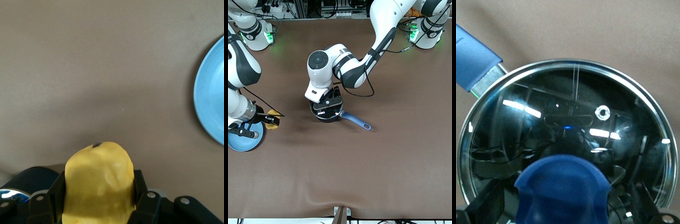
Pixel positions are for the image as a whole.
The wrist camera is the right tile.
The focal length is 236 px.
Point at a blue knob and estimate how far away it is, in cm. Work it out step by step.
Pixel: (562, 205)
Edge pixels: (519, 202), (607, 202)
Size in the image = 607 - 519 = 88 px
Physical size ≈ 5.0 cm
Depth = focal length · physical size / size in the image = 236 · 5.0 / 88 = 13.4 cm
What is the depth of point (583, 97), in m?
0.172
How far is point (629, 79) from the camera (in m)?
0.171
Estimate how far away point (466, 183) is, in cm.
18.2
